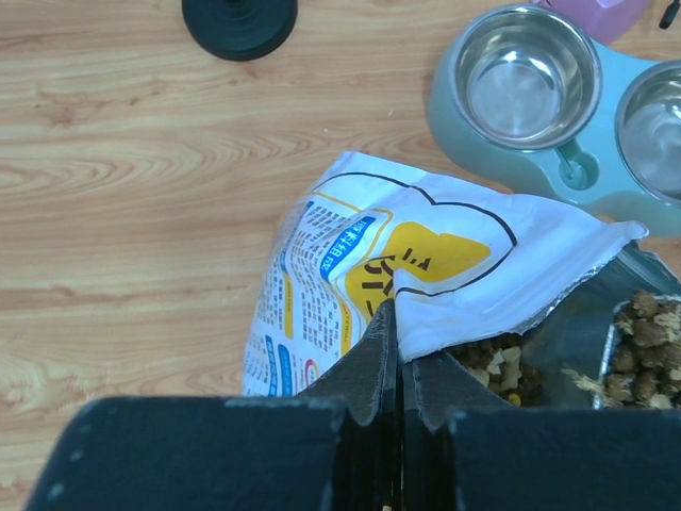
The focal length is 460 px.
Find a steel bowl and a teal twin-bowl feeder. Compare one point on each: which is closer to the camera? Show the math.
Steel bowl: pixel (526, 77), depth ≈ 43.4 cm
Teal twin-bowl feeder: pixel (610, 132), depth ≈ 39.1 cm
Depths: 39.1 < 43.4
Closer: teal twin-bowl feeder
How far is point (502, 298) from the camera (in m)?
0.118
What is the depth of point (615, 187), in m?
0.386
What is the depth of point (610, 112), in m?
0.393
